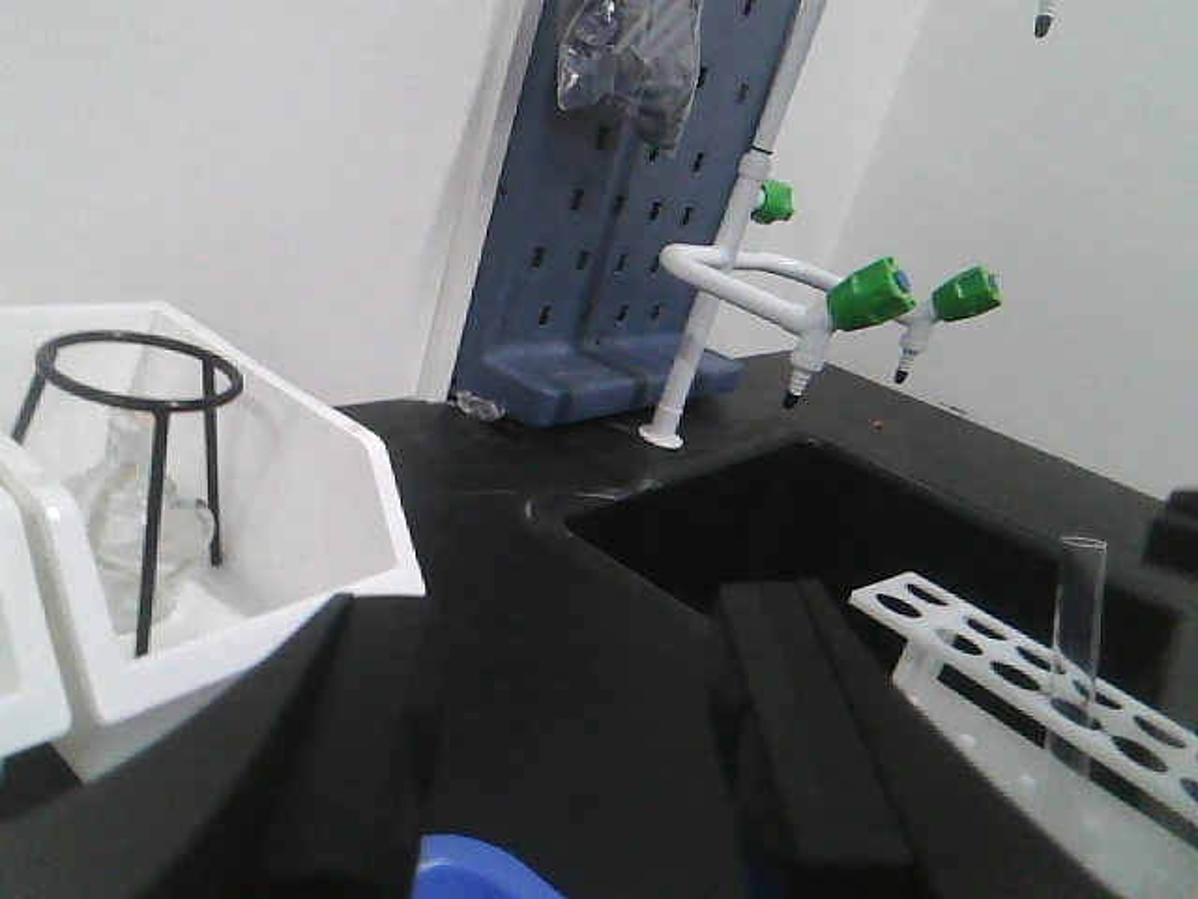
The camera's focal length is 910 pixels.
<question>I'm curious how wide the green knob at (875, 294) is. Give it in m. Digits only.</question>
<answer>0.038</answer>
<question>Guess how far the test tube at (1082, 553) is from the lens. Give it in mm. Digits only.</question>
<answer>431</answer>
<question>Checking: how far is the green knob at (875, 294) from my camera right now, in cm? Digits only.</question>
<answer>62.6</answer>
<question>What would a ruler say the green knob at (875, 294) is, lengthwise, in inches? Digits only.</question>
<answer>2.2</answer>
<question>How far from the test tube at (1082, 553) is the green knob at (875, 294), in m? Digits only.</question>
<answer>0.245</answer>
